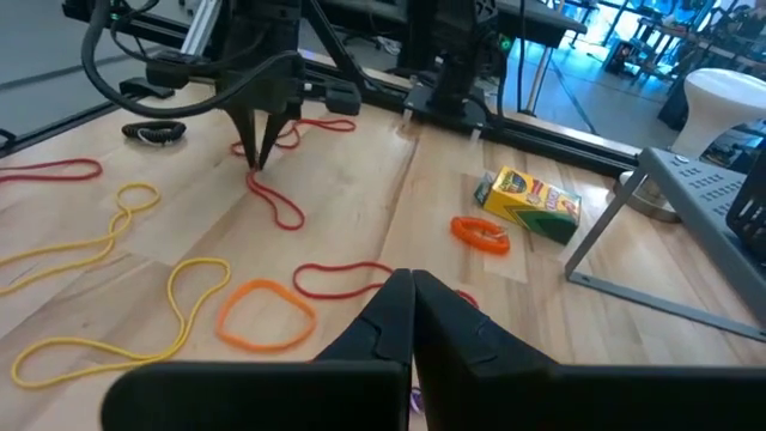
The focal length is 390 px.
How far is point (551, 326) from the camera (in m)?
0.314
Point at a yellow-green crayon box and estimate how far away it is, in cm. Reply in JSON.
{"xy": [522, 199], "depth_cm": 41.6}
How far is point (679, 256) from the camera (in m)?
0.447
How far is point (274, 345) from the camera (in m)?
0.246
